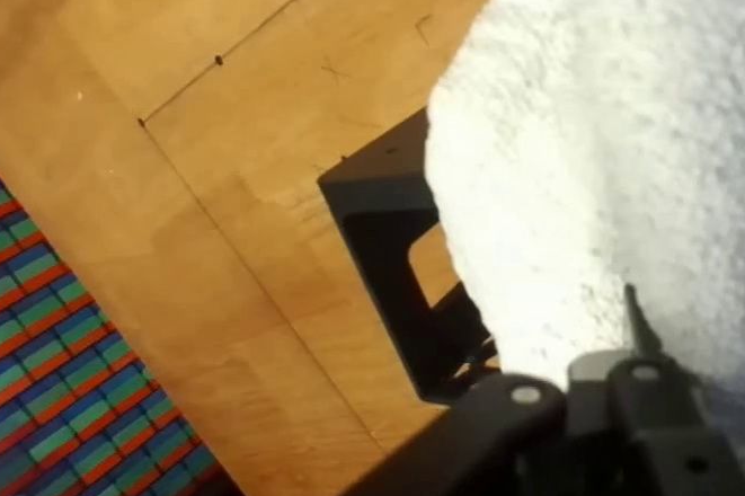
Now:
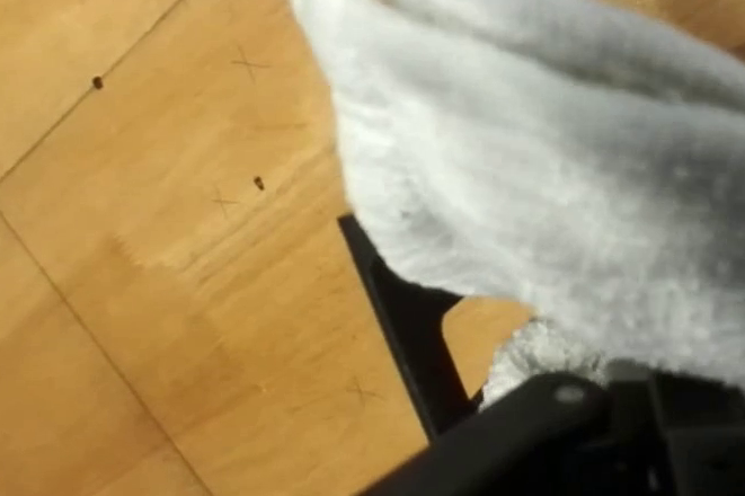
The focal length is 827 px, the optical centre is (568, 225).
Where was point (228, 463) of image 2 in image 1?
[329, 346]
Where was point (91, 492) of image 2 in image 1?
[233, 342]
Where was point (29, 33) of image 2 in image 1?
[164, 11]
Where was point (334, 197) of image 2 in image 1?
hidden
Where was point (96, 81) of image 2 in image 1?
[217, 59]
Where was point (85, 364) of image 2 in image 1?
[223, 257]
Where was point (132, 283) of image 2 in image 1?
[254, 209]
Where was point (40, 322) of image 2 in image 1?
[188, 221]
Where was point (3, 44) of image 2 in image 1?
[145, 15]
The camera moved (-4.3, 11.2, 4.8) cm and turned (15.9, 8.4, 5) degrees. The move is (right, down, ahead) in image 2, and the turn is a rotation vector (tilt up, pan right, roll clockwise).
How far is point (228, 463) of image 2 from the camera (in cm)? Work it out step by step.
In image 1: (329, 346)
Lens distortion: small
With the camera's turn undone = (329, 346) rotated by (-15.9, -8.4, -5) degrees = (185, 643)
Parallax in y = 643 − 463 = 180 px
Pixels from centre = 643 − 225 = 418 px
Depth = (focal length × move down − pixels from centre × move ahead) / parallax = (827 × 11.2 − 418 × 4.8) / 180 = (9262.4 − 2006.4) / 180 = 7256 / 180 = 40.3 cm
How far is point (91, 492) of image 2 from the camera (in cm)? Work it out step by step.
In image 1: (233, 342)
Lens distortion: small
With the camera's turn undone = (233, 342) rotated by (-15.9, -8.4, -5) degrees = (66, 654)
Parallax in y = 654 − 492 = 162 px
Pixels from centre = 654 − 225 = 429 px
Depth = (focal length × move down − pixels from centre × move ahead) / parallax = (827 × 11.2 − 429 × 4.8) / 162 = (9262.4 − 2059.2) / 162 = 7203.2 / 162 = 44.5 cm
